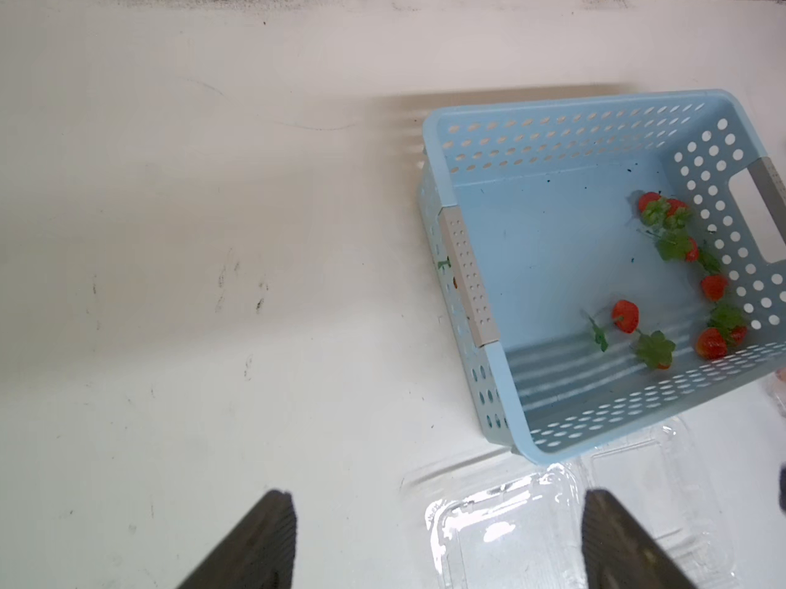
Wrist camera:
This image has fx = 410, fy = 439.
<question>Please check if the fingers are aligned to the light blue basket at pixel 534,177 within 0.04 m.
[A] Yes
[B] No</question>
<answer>B</answer>
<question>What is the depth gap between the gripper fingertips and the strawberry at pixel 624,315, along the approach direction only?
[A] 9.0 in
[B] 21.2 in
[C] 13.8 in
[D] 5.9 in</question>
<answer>A</answer>
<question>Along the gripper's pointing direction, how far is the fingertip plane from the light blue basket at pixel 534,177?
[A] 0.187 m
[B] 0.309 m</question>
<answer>B</answer>
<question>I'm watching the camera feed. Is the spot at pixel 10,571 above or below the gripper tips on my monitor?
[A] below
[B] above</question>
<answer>A</answer>
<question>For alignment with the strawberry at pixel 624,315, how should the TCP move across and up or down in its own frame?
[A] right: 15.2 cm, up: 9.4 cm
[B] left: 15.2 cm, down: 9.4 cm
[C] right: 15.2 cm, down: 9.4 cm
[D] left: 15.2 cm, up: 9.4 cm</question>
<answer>C</answer>
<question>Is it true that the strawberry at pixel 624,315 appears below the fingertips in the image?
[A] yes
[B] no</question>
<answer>B</answer>
